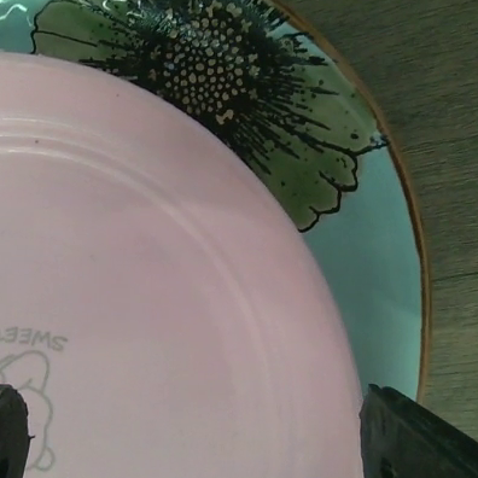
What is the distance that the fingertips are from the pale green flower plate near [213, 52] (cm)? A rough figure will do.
9cm
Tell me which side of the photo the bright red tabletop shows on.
The tabletop isn't bright red; it is a dark greyish-brown wood-grain surface, seen on the right side.
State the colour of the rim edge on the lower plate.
The rim edge of the lower plate is brown.
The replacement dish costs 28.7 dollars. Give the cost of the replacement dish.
28.7 dollars
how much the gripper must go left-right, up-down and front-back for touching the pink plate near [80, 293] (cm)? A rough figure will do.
left by 3cm / up by 0cm / forward by 4cm
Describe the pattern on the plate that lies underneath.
a large flower with black outlines
